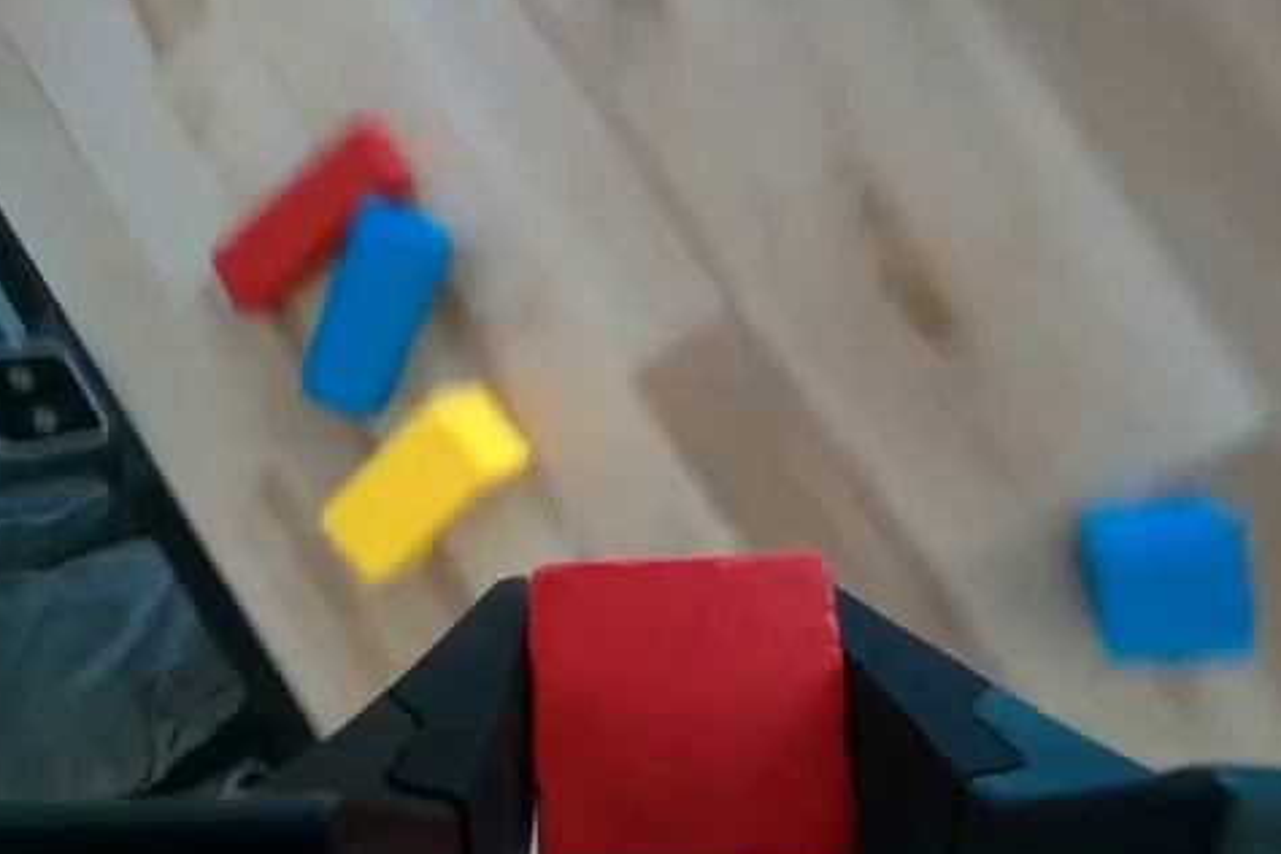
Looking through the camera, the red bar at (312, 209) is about 28.1 centimeters away.
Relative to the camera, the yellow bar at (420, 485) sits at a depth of 26.5 centimeters.
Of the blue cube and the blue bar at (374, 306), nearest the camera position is the blue cube.
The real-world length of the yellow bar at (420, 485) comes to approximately 7.0 centimeters.
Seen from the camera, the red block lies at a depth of 8.3 centimeters.
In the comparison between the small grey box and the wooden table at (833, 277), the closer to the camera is the wooden table.
